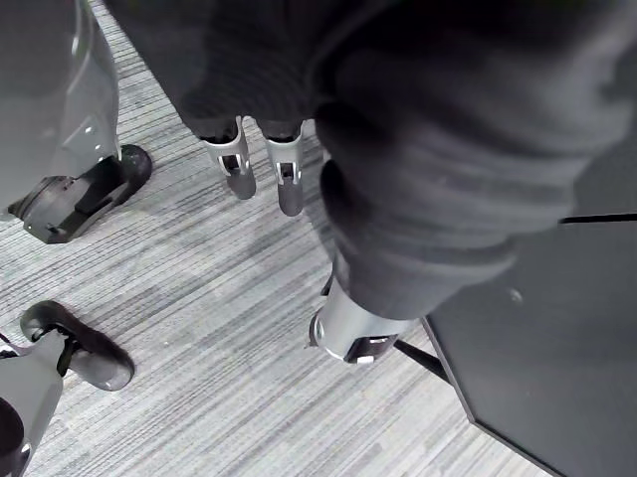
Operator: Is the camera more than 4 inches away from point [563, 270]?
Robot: yes
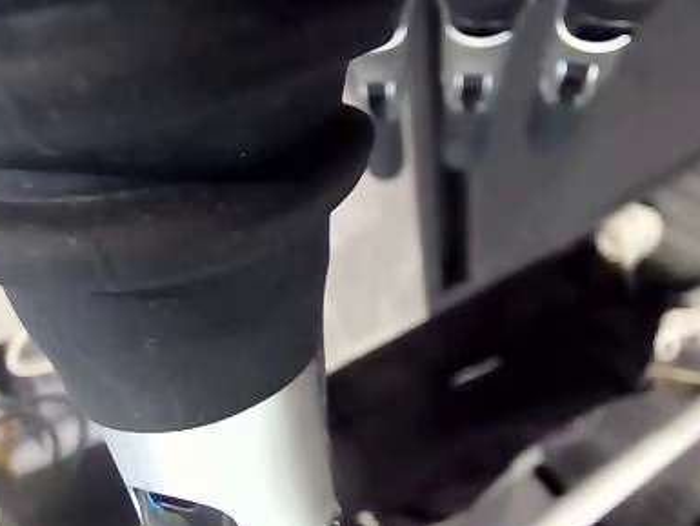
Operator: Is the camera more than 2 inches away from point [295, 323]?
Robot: yes
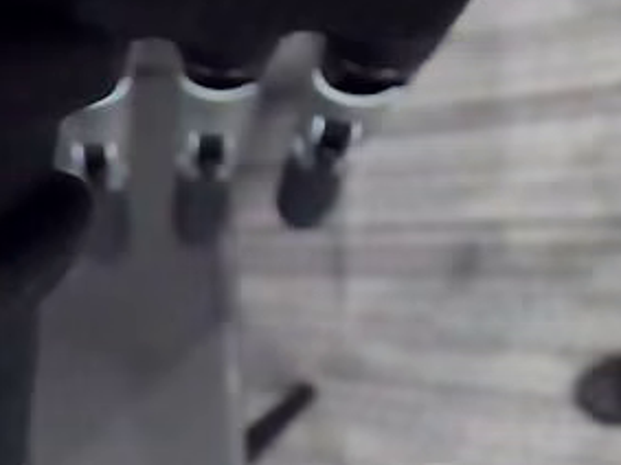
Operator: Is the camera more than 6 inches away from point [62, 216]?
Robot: no
